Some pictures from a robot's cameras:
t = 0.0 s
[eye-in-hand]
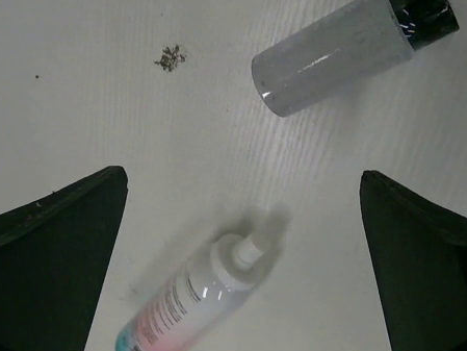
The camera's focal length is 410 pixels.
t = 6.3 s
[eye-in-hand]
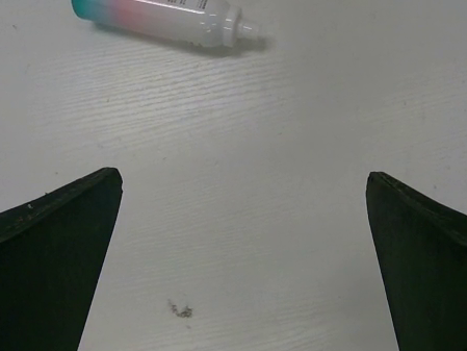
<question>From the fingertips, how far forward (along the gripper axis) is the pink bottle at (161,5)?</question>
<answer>7.8 in</answer>
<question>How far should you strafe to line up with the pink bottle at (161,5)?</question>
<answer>left 2.8 in</answer>
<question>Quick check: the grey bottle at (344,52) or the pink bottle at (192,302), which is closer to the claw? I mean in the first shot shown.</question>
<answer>the grey bottle</answer>
